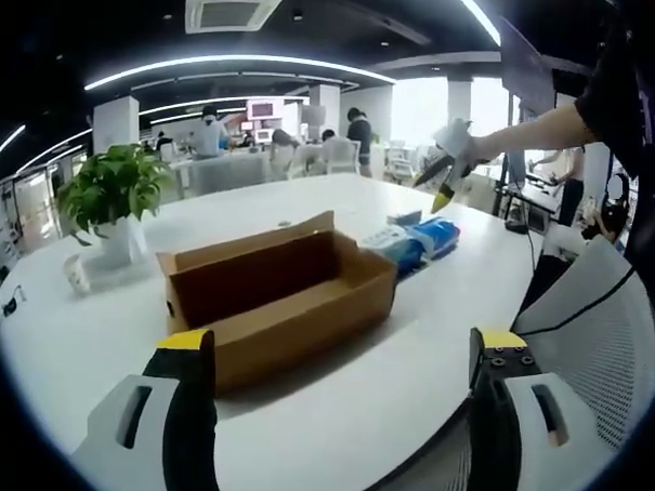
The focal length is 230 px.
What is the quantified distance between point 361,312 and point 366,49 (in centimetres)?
537.7

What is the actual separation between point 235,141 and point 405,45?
447.4cm

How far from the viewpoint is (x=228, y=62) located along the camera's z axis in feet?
11.091

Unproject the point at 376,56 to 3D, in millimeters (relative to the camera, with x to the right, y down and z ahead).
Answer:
(1012, -4109, 3663)

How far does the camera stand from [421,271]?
437 mm

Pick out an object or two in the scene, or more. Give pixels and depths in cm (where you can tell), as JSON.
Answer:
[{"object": "mesh office chair", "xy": [594, 328]}, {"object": "white table", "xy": [340, 415], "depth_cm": 19.6}, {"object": "packs", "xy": [422, 243], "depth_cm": 44.9}, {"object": "paper cup", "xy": [77, 273]}, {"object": "potted green plant", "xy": [113, 194]}, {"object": "brown cardboard shoe box", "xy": [274, 296], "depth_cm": 37.3}]

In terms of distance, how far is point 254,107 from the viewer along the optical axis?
9.533ft

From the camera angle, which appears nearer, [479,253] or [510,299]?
[510,299]

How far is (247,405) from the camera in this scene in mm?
202

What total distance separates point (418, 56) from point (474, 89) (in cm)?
144.8

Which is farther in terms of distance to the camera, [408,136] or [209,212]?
[408,136]

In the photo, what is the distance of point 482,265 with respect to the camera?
442mm

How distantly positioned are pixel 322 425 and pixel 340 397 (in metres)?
0.042

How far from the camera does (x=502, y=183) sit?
84.9 centimetres

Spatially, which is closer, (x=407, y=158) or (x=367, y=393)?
(x=367, y=393)

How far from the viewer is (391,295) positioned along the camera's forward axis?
0.316 m

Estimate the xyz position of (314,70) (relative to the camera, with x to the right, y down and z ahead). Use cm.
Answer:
(-38.7, -436.1, 452.9)

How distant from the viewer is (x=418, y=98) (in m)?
4.404
